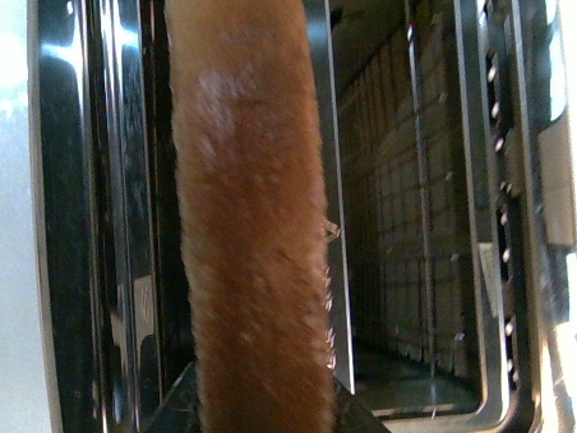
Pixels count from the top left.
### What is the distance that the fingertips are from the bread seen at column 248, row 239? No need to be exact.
approx 4 centimeters

